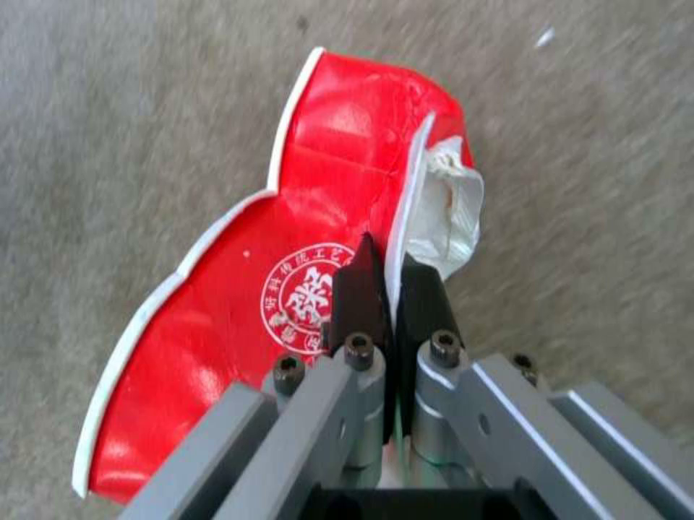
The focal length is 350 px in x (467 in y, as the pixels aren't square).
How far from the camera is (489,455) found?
0.244 feet

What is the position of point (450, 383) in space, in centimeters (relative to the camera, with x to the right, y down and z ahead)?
(2.5, 2.2, 8.5)

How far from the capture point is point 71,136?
0.233 meters

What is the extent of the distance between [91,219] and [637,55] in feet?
0.942

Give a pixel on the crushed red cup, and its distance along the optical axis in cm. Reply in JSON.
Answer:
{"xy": [290, 289], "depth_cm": 15.4}

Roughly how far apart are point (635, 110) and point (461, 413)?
123mm

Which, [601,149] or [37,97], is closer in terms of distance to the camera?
[601,149]

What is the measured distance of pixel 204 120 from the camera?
0.203 metres

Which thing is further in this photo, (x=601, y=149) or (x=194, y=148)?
(x=194, y=148)

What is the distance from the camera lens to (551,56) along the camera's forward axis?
0.148m

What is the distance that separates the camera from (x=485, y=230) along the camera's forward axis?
148 millimetres

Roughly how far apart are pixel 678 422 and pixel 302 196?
0.516ft

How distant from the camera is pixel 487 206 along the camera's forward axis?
14.9cm

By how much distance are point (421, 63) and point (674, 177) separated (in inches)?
4.14

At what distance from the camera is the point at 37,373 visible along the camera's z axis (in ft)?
0.687

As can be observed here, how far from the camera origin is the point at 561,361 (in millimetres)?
132

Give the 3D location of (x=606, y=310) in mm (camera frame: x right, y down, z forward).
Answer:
(97, 14, 130)
